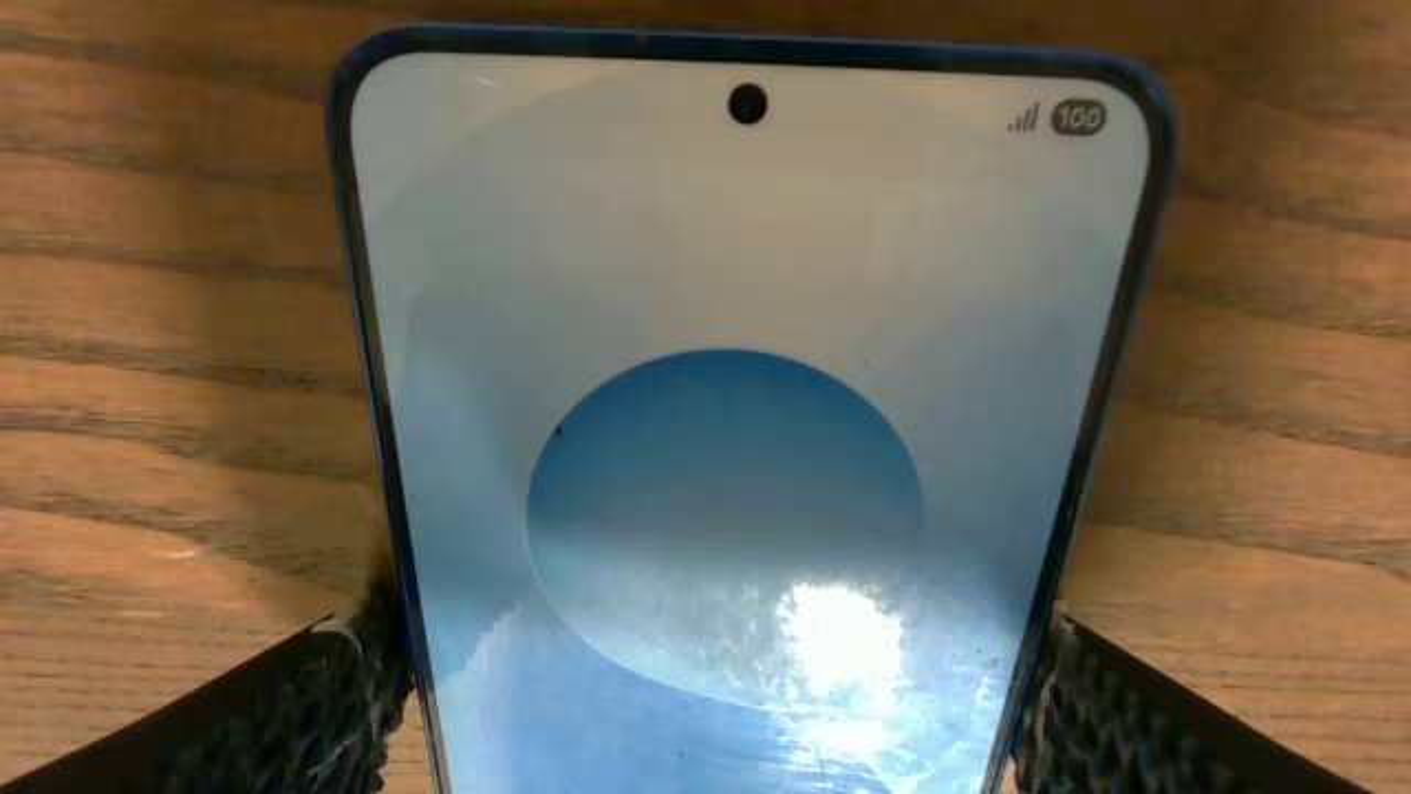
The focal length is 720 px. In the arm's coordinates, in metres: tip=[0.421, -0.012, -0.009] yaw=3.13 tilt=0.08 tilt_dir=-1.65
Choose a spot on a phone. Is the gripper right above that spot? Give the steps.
Phone: at (746, 263)
Spot straight below the gripper: (704, 651)
Offset right in the picture: about 0.004 m
Offset up in the picture: about 0.052 m
Picture right, in the arm's axes = (cos(yaw), sin(yaw)) = (cos(3.13), sin(3.13)) = (-1.000, 0.012)
Picture up, in the arm's axes = (-sin(yaw), cos(yaw)) = (-0.012, -1.000)
Move = offset right * picture right + offset up * picture up = 0.004 * (-1.000, 0.012) + 0.052 * (-0.012, -1.000) = (-0.005, -0.052) m
Goal = tip + move = (0.421, -0.012) + (-0.005, -0.052) = (0.416, -0.064) m
Length of the move = sqrt((-0.005)^2 + (-0.052)^2) = 0.052 m
Lined up (within 0.02 m)? 0.052 >= 0.02, so no
